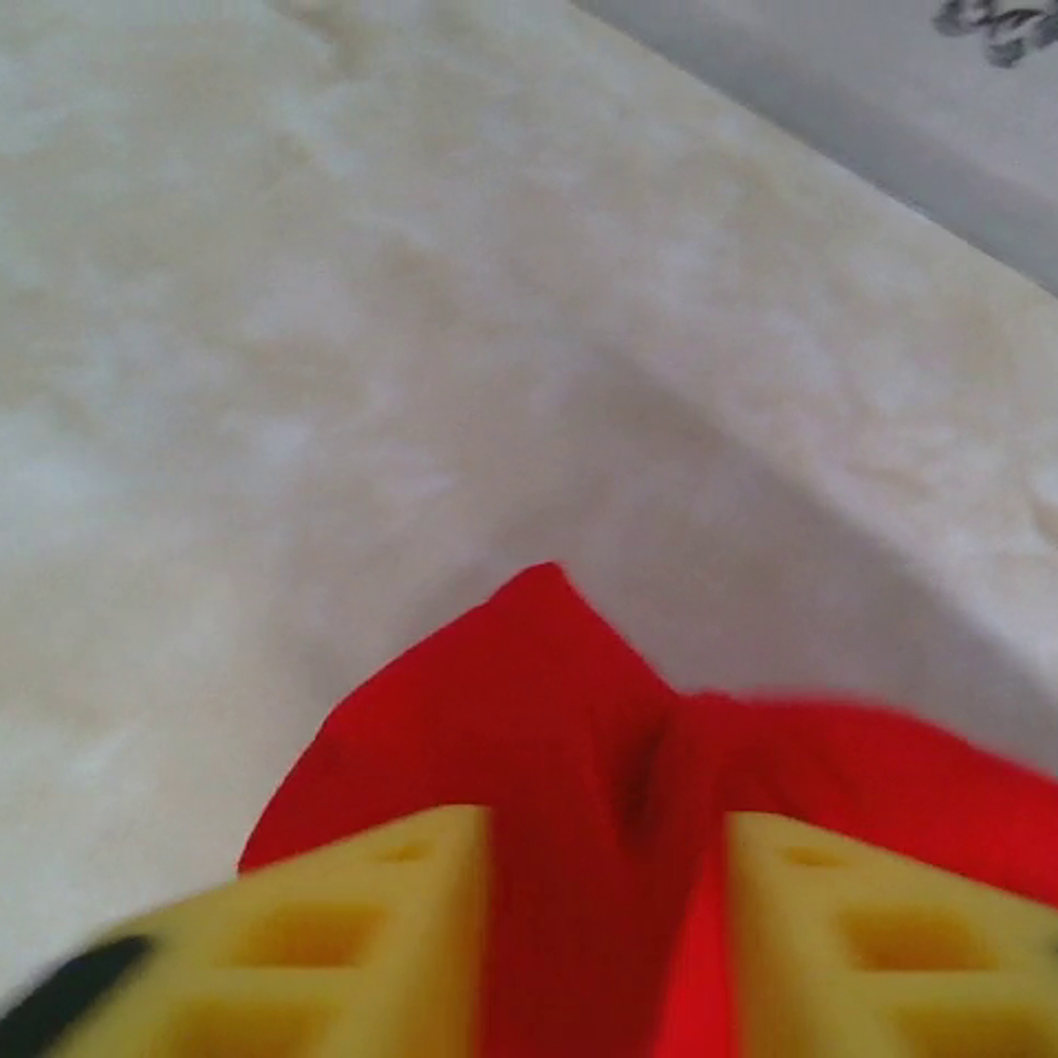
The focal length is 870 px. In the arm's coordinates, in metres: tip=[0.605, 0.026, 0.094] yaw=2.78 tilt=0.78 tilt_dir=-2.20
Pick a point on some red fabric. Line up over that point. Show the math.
Red fabric: pixel (523, 710)
Spot straight below the gripper: (510, 827)
Offset right in the image: about 0.000 m
Offset up in the image: about 0.020 m
Image right, in the arm's axes = (cos(yaw), sin(yaw)) = (cos(2.78), sin(2.78)) = (-0.935, 0.354)
Image up, in the arm's axes = (-sin(yaw), cos(yaw)) = (-0.354, -0.935)
Move = offset right * image right + offset up * image up = 0.000 * (-0.935, 0.354) + 0.020 * (-0.354, -0.935) = (-0.007, -0.019) m
Goal = tip + move = (0.605, 0.026) + (-0.007, -0.019) = (0.598, 0.007) m
Length of the move = sqrt((-0.007)^2 + (-0.019)^2) = 0.02025 m
Already lined up (within 0.02 m)? 0.02025 >= 0.02, so no
